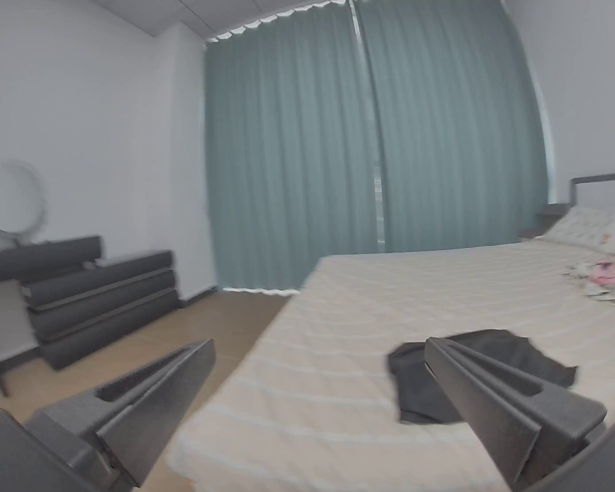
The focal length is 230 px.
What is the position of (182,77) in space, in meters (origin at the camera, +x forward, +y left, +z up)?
(1.780, 1.273, 1.648)

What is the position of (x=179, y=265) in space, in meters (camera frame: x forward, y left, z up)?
(1.906, 1.144, -0.183)

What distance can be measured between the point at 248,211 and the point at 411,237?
4.923ft

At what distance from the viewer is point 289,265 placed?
2.14 m

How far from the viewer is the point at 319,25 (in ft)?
5.47

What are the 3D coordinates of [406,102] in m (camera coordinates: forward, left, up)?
(1.619, -0.830, 1.199)

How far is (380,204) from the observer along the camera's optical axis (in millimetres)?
1825

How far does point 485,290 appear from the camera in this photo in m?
0.70

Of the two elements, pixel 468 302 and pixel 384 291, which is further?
pixel 384 291

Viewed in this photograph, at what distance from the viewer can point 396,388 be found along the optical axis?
36.5 centimetres

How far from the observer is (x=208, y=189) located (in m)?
2.21

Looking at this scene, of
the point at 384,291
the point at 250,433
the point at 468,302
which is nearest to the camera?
the point at 250,433

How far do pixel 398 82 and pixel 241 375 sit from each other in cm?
223.2

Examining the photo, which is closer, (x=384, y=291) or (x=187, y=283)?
(x=384, y=291)

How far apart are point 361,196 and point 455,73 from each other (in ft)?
4.68

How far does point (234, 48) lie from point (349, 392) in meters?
2.97

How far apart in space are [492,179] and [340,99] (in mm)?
1483

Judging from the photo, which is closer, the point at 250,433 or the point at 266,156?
the point at 250,433

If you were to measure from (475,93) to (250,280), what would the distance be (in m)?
2.74

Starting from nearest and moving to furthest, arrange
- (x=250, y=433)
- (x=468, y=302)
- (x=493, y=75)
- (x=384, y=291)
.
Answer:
(x=250, y=433)
(x=468, y=302)
(x=384, y=291)
(x=493, y=75)

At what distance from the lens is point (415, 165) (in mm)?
1694

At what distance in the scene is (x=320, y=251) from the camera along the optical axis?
80.30 inches

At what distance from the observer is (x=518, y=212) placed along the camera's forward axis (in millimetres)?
1523
